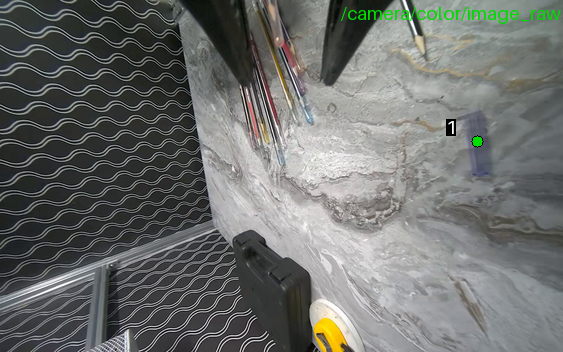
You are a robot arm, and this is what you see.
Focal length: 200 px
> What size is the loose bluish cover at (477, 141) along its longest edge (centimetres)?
4.9cm.
